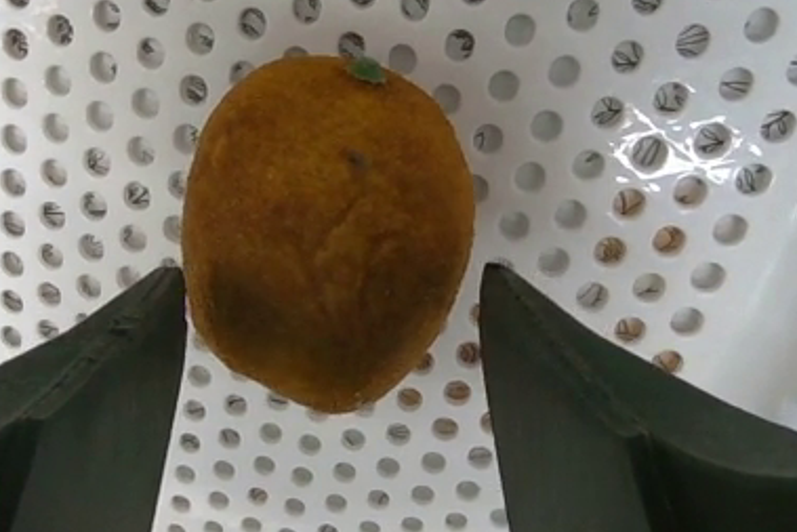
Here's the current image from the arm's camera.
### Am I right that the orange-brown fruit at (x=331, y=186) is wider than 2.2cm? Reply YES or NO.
YES.

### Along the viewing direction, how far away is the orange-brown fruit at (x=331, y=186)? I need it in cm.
Approx. 13cm.

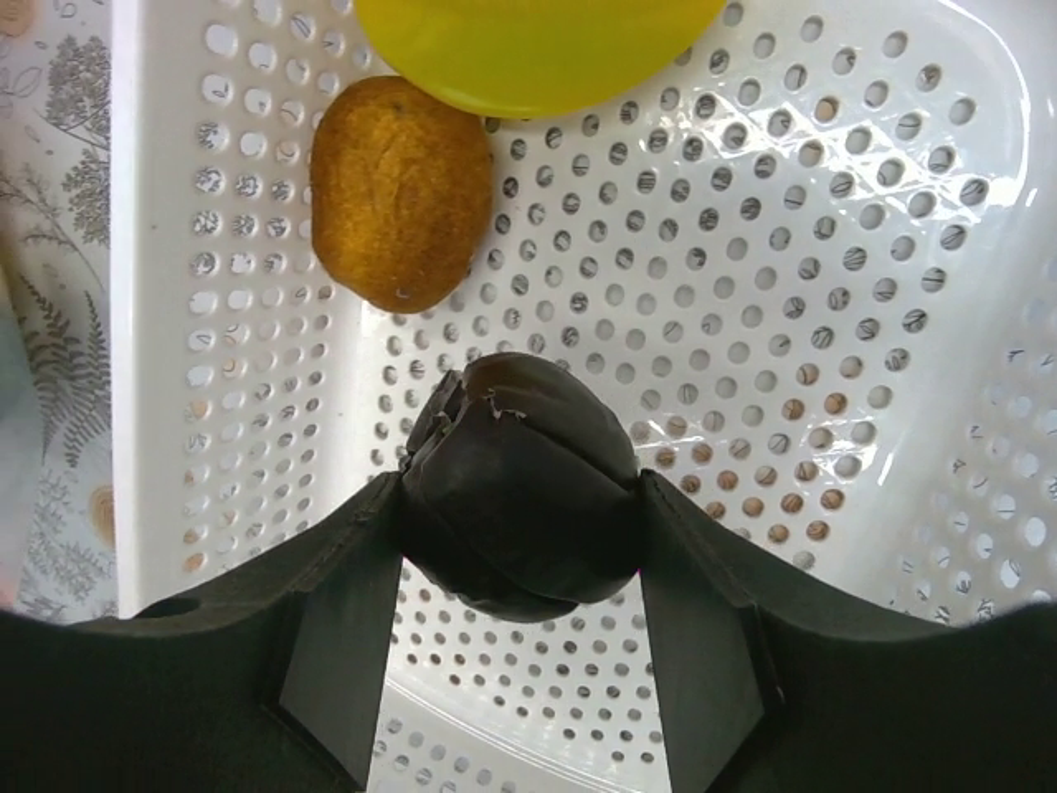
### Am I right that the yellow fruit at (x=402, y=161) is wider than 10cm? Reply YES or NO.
NO.

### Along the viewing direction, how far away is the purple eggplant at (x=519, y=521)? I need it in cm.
Approx. 12cm.

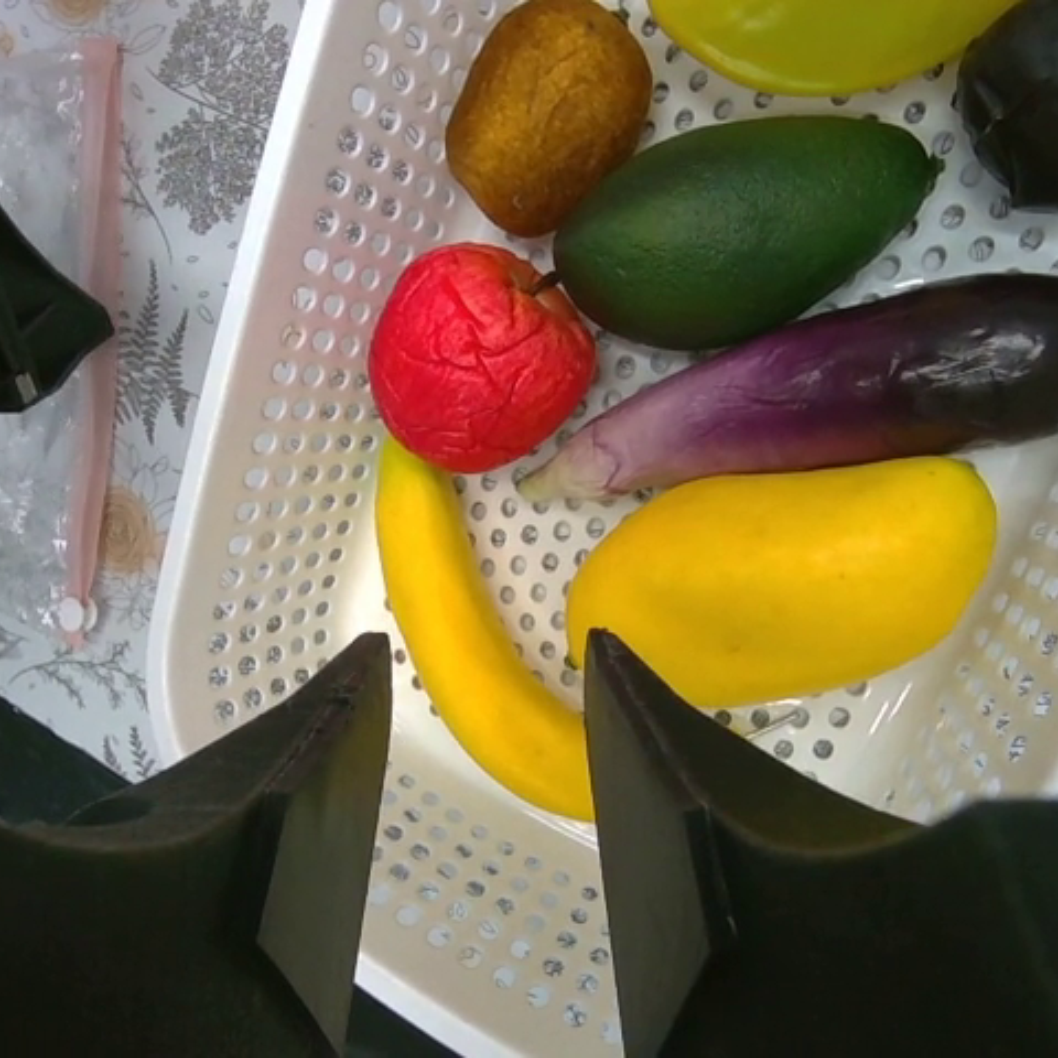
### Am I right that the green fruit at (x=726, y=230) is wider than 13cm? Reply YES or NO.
NO.

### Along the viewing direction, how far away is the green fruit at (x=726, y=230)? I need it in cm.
Approx. 22cm.

